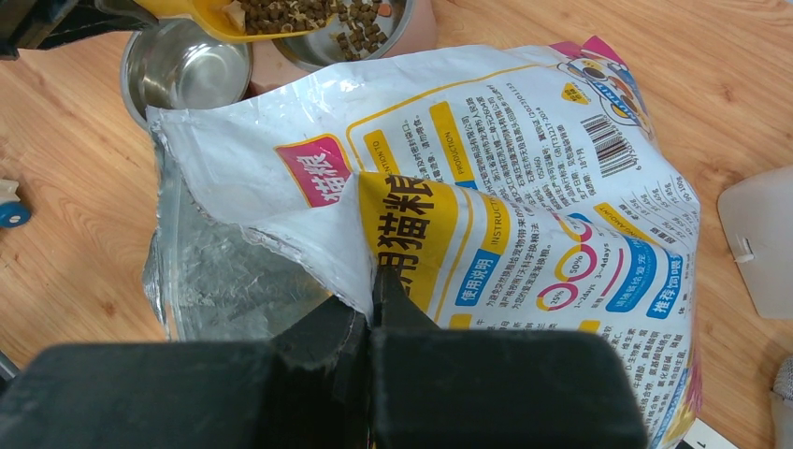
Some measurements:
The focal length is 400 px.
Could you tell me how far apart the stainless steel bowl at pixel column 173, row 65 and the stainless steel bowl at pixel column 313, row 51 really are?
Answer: Best guess: 5.6 inches.
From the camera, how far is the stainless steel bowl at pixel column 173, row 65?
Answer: It's about 15.6 inches away.
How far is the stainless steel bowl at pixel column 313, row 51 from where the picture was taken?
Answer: 15.0 inches, roughly.
